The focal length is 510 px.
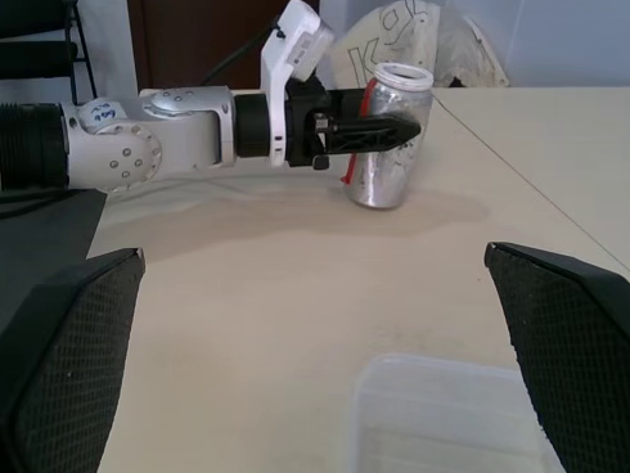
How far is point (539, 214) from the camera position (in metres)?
0.450

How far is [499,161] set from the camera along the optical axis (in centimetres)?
53.6

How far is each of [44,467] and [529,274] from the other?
0.079m

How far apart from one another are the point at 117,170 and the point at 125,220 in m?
0.070

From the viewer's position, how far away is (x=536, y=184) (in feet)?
1.626

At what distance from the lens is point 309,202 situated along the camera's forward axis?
43.5 centimetres

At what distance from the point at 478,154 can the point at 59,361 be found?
535mm

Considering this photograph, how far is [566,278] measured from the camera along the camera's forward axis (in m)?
0.080

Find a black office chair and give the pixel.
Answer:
[10,9]

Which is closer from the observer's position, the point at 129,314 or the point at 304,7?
the point at 129,314

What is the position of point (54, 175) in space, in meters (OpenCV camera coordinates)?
(-0.167, -0.039, 0.313)

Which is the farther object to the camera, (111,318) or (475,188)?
(475,188)

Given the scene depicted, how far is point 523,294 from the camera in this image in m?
0.091

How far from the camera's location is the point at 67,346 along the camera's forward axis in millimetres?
66

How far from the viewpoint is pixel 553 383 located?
83mm

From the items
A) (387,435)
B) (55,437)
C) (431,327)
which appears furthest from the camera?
(431,327)

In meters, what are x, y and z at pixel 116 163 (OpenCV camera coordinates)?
(-0.133, -0.049, 0.329)
